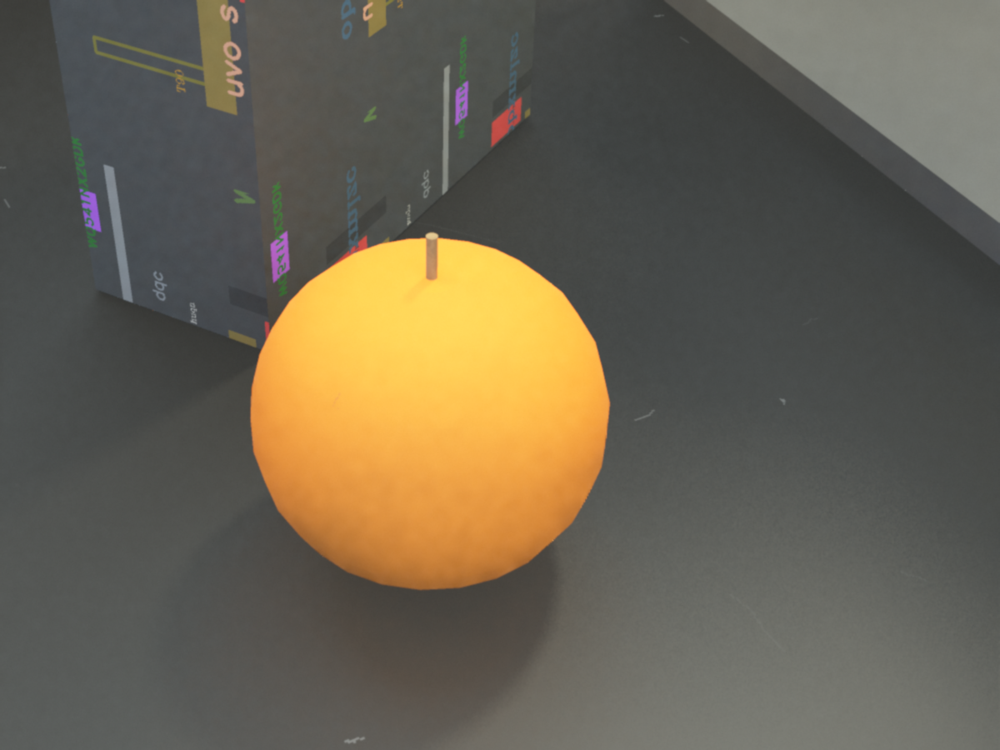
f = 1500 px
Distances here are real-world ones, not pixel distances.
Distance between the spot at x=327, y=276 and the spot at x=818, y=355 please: roughly 6.3 inches
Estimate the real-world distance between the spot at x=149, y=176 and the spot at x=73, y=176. roughly 3.9 inches
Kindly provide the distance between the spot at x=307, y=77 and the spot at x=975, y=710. roughly 8.7 inches
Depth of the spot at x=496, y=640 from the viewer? roughly 13.1 inches
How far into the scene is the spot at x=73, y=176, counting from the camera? roughly 19.0 inches
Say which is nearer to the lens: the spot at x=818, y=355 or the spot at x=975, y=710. the spot at x=975, y=710
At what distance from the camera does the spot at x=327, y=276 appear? roughly 12.8 inches
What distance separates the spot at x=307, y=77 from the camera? roughly 15.1 inches
